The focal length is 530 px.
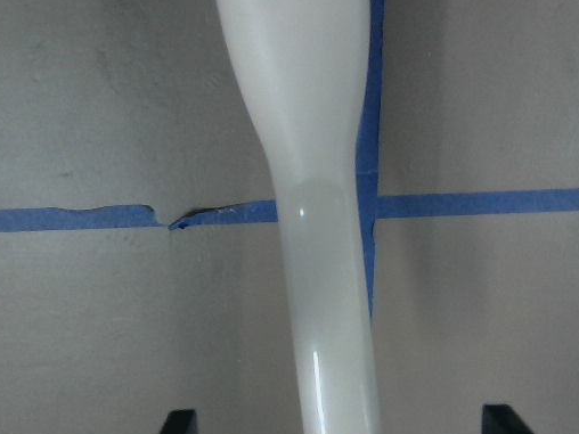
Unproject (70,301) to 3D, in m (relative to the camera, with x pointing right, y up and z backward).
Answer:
(-0.096, -0.037, -0.231)

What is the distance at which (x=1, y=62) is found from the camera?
18.7 centimetres

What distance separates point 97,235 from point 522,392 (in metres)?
0.211

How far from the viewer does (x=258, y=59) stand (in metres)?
0.140

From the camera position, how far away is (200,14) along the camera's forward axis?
18.1cm

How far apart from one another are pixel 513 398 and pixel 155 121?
0.211m

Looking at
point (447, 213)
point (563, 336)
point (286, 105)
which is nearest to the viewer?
point (286, 105)

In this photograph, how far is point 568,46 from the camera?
185 mm

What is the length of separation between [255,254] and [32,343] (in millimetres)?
113

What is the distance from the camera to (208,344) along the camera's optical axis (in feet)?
0.793

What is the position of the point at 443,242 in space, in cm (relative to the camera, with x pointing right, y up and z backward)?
(6.4, -1.0, -21.8)

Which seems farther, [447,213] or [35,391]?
[35,391]

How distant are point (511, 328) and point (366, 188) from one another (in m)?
0.099

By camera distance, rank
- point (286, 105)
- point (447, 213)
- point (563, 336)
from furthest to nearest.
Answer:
point (563, 336), point (447, 213), point (286, 105)

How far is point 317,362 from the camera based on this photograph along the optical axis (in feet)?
0.530

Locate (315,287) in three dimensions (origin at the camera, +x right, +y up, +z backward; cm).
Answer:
(0.8, -2.1, -15.9)

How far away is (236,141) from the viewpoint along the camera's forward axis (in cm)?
20.0

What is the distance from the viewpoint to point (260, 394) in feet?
0.836

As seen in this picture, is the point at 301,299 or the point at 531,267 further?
the point at 531,267

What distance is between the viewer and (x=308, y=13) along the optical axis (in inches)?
5.34

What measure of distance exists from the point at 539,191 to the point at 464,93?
0.173ft

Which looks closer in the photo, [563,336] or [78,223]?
[78,223]

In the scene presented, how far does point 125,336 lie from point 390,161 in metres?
0.141
